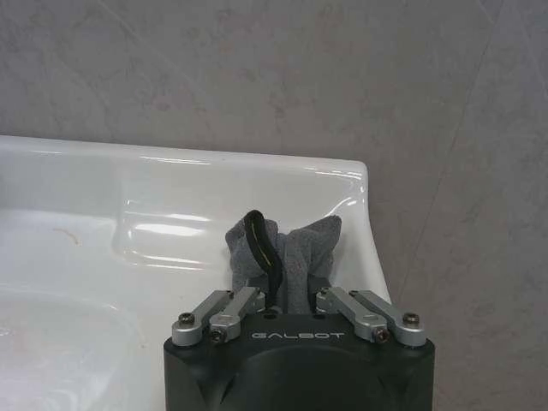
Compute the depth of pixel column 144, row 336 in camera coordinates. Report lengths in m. 0.22 metres
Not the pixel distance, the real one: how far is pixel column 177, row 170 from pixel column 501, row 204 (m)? 0.30 metres
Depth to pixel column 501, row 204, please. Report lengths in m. 0.31 metres
